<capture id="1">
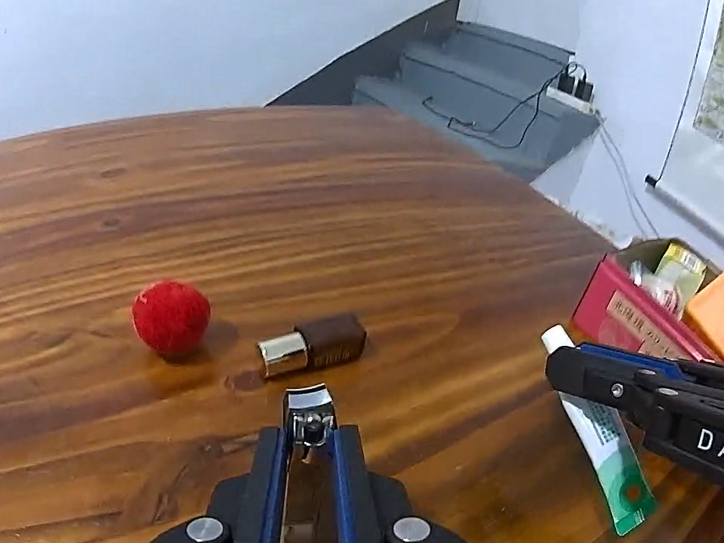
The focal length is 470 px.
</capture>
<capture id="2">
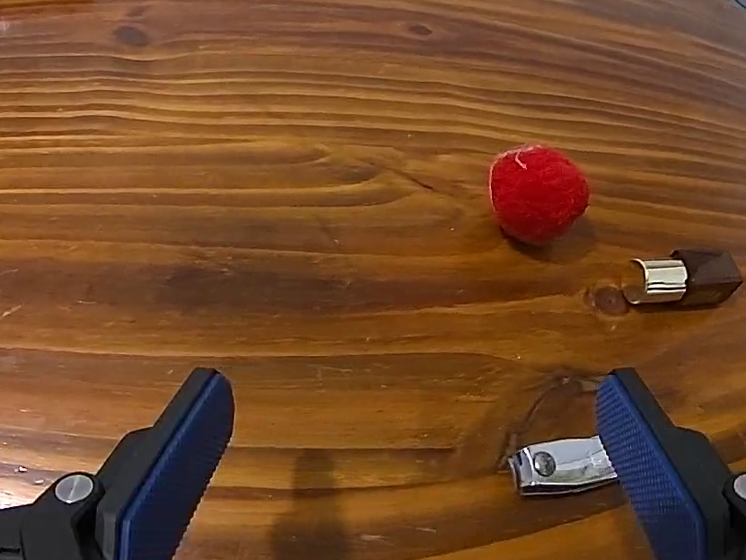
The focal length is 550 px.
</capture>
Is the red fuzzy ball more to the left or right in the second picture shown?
right
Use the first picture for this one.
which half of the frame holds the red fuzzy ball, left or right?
left
